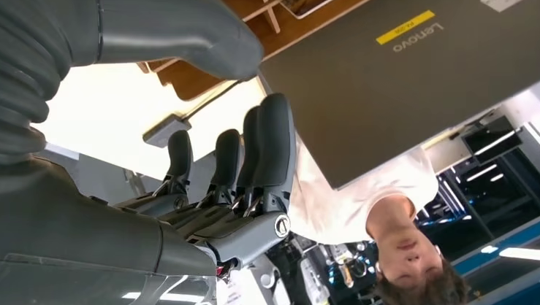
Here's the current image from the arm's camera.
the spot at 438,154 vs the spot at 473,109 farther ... The spot at 438,154
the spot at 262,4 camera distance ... 236 mm
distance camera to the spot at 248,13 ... 235 mm
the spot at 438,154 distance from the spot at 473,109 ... 3104 mm
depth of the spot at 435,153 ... 3089 mm
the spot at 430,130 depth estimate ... 323 mm
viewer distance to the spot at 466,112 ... 321 mm
